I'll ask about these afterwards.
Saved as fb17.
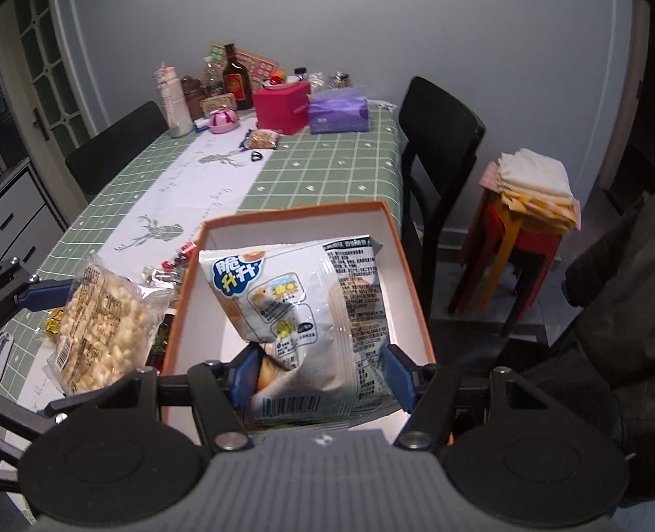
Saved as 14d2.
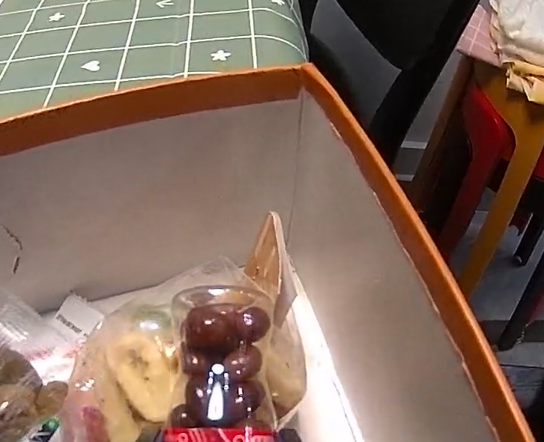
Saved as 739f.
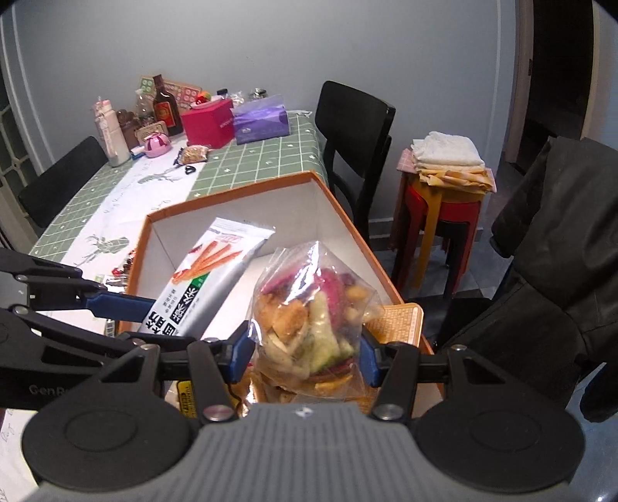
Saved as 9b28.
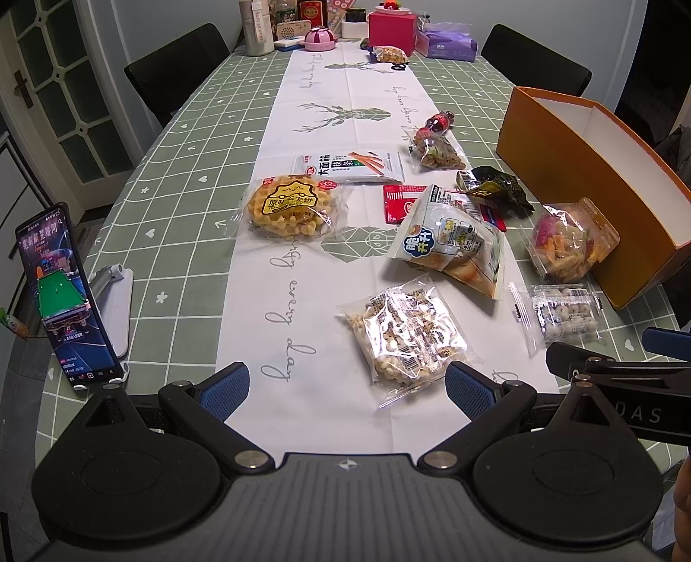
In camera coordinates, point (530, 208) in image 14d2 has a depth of 82.7 cm.
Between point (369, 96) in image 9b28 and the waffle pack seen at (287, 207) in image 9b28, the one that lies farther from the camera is point (369, 96) in image 9b28.
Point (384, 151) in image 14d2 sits 55.9 cm from the camera.
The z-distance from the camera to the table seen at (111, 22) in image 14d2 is 44.9 cm.
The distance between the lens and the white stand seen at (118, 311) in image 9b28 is 28.0 cm.
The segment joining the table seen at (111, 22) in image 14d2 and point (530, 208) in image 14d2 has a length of 67.6 cm.
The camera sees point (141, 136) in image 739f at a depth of 88.5 cm.
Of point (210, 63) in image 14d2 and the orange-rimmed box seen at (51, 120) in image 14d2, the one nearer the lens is the orange-rimmed box seen at (51, 120) in image 14d2.
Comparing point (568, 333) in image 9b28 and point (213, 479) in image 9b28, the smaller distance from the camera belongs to point (213, 479) in image 9b28.
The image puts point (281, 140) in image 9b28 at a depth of 43.9 cm.
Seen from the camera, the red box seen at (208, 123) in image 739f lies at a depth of 69.5 cm.
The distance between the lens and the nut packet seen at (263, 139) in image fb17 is 70.7 cm.
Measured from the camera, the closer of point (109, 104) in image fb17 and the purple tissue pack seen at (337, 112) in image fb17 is the purple tissue pack seen at (337, 112) in image fb17.
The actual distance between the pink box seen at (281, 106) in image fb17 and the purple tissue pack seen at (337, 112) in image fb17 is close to 14.0 cm.
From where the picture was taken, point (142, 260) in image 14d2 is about 24.6 cm away.
